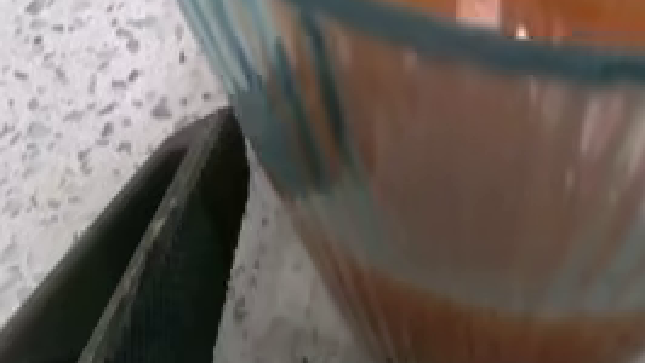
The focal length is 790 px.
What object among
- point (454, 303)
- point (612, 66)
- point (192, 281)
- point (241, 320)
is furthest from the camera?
point (241, 320)

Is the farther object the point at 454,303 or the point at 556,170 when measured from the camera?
the point at 454,303

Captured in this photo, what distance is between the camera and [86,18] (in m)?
0.194

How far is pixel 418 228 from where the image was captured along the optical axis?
0.228 ft

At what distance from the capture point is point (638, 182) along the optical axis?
52 mm

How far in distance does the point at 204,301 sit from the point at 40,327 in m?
0.026

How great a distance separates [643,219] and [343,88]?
26mm

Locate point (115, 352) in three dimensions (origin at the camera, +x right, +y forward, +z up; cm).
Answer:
(-2.0, 8.4, -1.7)

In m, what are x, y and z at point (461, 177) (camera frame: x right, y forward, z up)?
(0.010, 0.057, 0.000)

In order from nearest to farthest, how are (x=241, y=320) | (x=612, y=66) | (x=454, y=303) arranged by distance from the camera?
(x=612, y=66), (x=454, y=303), (x=241, y=320)

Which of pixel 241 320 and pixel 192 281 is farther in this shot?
pixel 241 320

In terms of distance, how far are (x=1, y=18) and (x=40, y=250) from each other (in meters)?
0.063

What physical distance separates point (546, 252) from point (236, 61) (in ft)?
0.099

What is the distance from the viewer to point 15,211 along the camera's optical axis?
17.1cm

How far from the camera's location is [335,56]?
50 mm

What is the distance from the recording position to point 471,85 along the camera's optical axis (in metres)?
0.046

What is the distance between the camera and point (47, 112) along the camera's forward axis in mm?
182

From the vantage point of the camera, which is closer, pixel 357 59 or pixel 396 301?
pixel 357 59

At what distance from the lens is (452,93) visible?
4.7 cm

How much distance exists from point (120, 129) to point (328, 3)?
13.9 cm

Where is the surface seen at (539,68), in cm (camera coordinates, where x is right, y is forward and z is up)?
(1.2, 4.3, 0.6)

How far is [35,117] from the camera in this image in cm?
18.2
